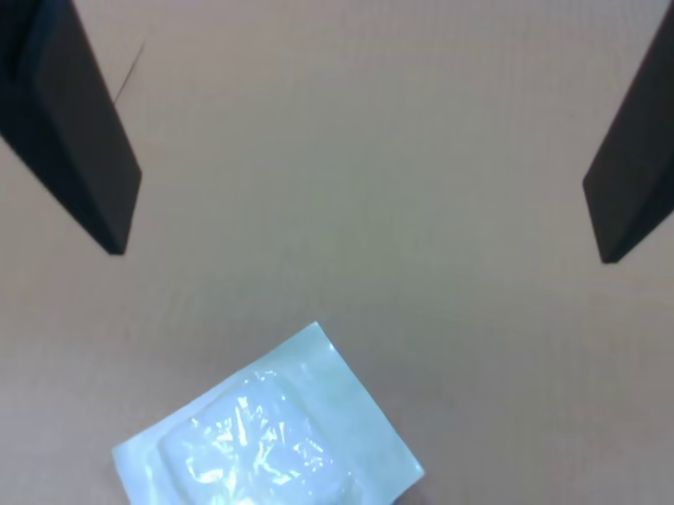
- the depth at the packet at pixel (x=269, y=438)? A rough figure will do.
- 21 centimeters
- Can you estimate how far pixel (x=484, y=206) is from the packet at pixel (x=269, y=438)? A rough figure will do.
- 15 centimeters
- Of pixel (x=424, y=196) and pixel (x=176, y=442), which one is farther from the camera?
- pixel (x=424, y=196)
